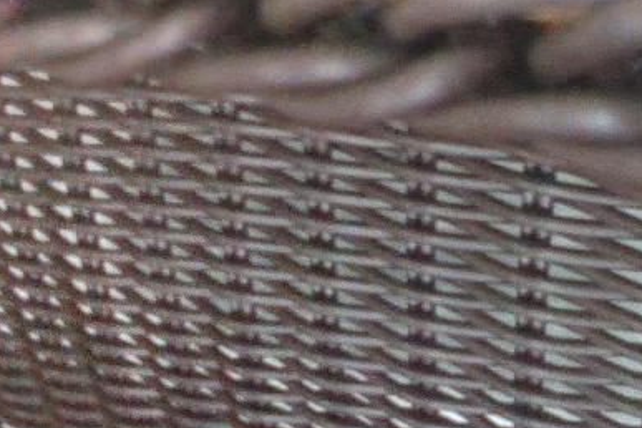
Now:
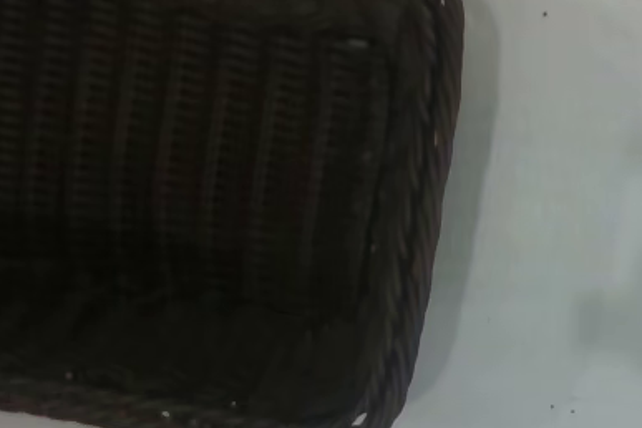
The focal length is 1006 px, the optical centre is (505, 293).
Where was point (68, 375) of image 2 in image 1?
out of view
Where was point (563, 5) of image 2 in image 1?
out of view
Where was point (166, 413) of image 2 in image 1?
out of view
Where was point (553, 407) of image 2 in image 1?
out of view
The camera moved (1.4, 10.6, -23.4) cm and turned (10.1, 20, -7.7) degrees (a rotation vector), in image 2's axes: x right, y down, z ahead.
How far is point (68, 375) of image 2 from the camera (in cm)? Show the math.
In image 1: out of view, so can't triangulate
Estimated depth ≈ 38.5 cm
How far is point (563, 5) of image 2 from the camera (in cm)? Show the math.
In image 1: out of view, so can't triangulate
Estimated depth ≈ 45.2 cm
